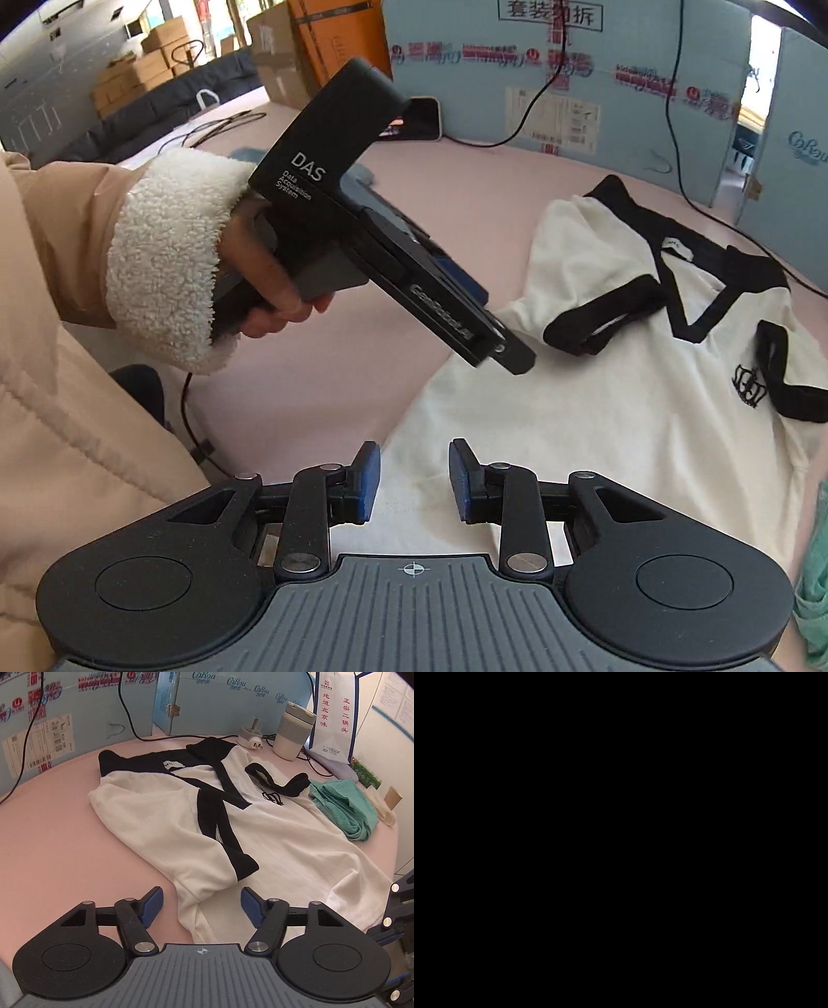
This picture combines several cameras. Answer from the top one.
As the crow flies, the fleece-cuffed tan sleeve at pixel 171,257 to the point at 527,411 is 0.220 m.
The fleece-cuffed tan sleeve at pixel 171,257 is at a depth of 0.156 m.
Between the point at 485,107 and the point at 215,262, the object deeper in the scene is the point at 485,107.
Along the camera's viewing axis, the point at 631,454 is 0.208 m out.
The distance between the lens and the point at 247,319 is 0.196 m.
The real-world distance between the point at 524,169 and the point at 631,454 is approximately 0.357 m.
